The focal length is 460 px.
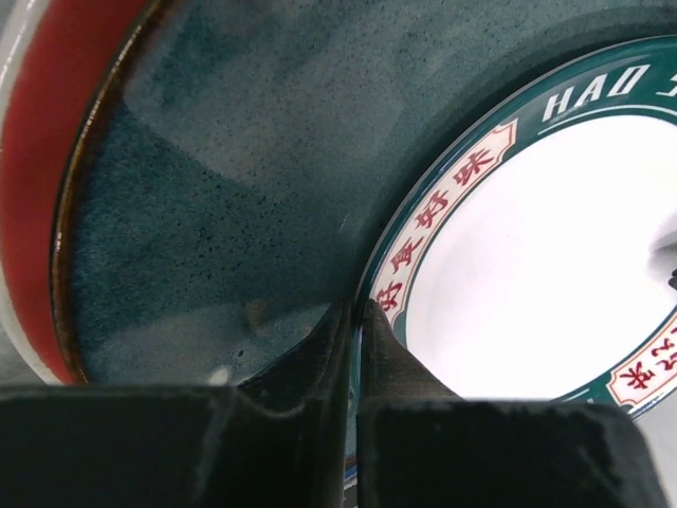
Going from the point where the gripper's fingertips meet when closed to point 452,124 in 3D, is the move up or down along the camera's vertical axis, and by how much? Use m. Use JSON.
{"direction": "up", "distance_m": 0.055}

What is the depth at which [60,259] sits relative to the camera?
0.285 ft

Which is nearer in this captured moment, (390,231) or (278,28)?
(278,28)

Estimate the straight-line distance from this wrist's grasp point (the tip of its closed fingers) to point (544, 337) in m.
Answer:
0.115

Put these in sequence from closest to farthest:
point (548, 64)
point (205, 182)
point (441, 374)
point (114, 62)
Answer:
1. point (114, 62)
2. point (205, 182)
3. point (548, 64)
4. point (441, 374)

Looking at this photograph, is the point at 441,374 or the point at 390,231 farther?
the point at 441,374

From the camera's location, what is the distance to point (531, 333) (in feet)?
0.687

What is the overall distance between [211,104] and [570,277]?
6.62 inches

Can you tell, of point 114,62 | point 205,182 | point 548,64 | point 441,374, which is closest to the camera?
point 114,62

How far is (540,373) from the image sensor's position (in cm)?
22.2

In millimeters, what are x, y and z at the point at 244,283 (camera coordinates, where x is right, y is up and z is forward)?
(-24, -8, 124)

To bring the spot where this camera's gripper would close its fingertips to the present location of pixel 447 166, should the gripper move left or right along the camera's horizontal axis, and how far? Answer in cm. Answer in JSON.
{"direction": "right", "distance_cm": 2.5}

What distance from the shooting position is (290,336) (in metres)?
0.147

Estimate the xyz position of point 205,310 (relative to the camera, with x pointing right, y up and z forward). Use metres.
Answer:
(-0.034, -0.015, 0.121)

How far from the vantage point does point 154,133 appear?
0.285 ft

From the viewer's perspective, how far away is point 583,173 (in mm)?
158

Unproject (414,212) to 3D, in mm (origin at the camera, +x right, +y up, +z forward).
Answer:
(23, 13, 136)

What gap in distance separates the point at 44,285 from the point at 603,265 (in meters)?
0.202

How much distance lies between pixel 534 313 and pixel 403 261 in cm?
8.9

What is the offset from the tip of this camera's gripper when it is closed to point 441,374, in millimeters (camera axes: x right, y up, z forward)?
(39, -35, 50)

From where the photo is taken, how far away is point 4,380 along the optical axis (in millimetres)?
139

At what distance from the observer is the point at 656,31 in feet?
0.421

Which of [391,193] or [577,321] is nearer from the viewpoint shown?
[391,193]

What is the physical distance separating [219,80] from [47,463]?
0.238 ft

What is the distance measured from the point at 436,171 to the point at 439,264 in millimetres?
42

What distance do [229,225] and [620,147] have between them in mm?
138

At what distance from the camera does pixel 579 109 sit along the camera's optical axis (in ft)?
0.450
